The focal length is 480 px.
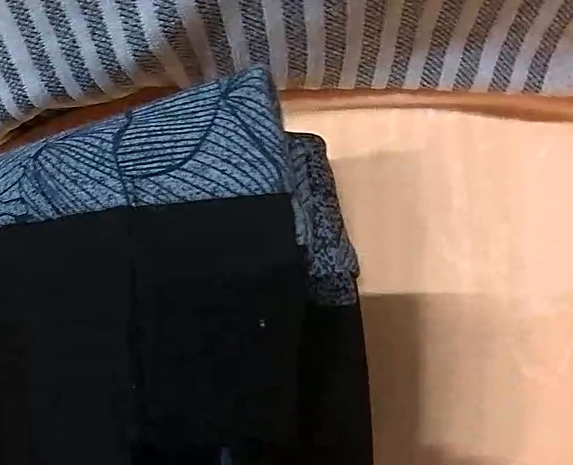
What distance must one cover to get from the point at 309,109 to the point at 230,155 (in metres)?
0.078

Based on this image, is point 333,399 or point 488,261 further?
point 488,261

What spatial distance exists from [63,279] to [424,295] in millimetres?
120

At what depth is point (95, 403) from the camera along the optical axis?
0.105 m

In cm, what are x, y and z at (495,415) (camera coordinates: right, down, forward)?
(7.7, 5.9, 14.8)

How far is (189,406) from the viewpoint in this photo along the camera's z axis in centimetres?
10.4

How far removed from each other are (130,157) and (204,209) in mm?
30

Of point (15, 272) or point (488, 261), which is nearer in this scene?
point (15, 272)

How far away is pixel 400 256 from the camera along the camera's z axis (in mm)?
172

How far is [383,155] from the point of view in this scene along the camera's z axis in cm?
18.5

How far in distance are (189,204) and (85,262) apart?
1.25 inches

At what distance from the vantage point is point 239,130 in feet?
0.427

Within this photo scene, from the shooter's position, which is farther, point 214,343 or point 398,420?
point 398,420

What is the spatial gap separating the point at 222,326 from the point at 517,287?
11.7cm

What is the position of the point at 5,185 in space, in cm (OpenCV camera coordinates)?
(-8.9, -1.9, 13.4)

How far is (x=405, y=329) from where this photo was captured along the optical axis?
0.534 feet

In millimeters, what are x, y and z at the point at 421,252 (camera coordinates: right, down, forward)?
(50, 5, 171)

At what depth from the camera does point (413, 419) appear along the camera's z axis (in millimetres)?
152

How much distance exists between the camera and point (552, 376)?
15.1cm

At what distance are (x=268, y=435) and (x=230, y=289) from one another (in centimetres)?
3.5

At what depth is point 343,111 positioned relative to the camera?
0.193 metres
